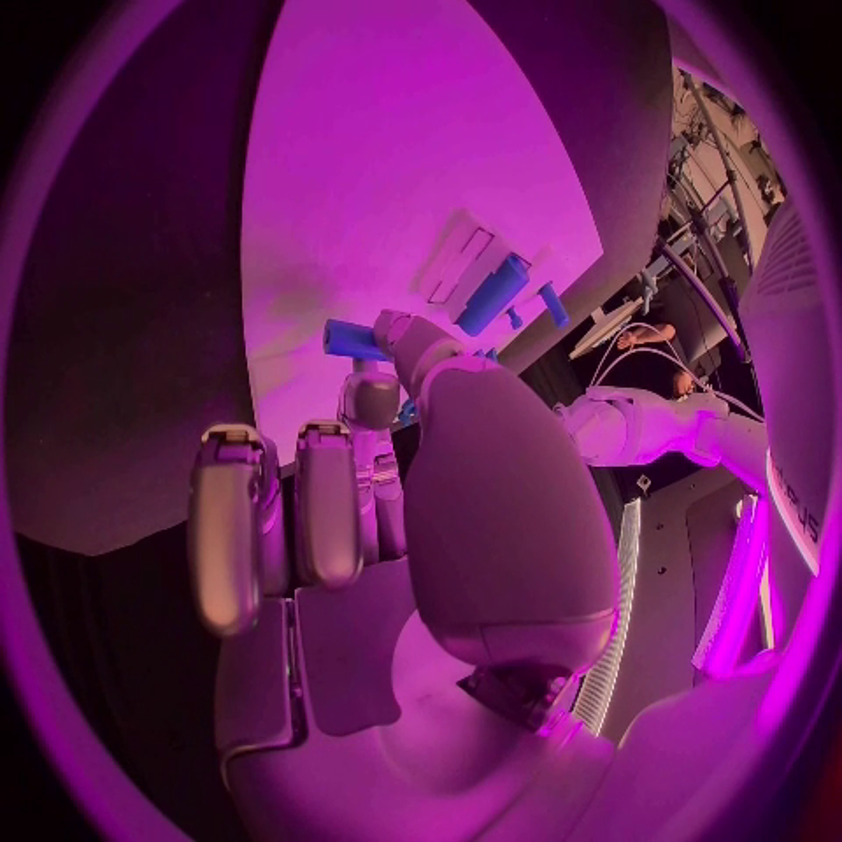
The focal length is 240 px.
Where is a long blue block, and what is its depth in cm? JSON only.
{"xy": [495, 293], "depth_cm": 15.3}
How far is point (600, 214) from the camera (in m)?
0.165
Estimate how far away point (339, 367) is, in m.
0.186
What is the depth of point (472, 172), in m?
0.093
